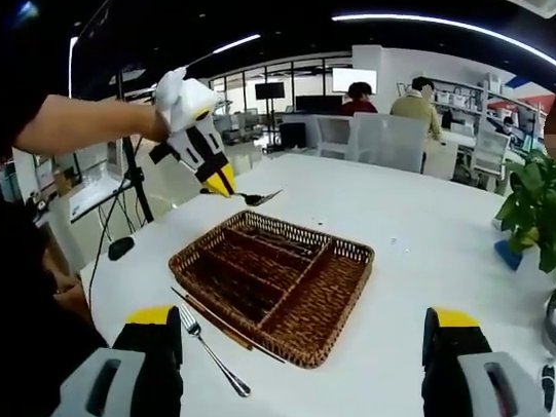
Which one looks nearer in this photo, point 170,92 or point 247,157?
point 170,92

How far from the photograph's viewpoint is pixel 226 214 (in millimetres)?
683

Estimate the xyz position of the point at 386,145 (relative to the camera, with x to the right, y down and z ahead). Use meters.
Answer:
(0.594, -0.357, 1.058)

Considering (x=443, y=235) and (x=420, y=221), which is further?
(x=420, y=221)

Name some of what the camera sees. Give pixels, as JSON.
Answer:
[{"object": "wicker tray", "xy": [355, 282]}]

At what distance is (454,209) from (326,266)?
0.607 meters

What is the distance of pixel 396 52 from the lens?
3466mm

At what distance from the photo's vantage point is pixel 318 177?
3.086 feet

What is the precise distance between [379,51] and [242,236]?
5474 millimetres

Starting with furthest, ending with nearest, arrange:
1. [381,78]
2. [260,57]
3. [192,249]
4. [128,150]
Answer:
[260,57] → [381,78] → [128,150] → [192,249]

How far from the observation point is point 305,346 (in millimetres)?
279

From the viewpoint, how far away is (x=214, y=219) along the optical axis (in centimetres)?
66.6

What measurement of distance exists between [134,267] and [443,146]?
2995mm

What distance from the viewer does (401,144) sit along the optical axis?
100.2cm

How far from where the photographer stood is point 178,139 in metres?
0.276

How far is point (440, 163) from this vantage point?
2124 millimetres

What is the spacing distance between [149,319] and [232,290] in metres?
0.335

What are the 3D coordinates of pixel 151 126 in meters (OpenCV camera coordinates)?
(-0.193, -0.123, 0.271)
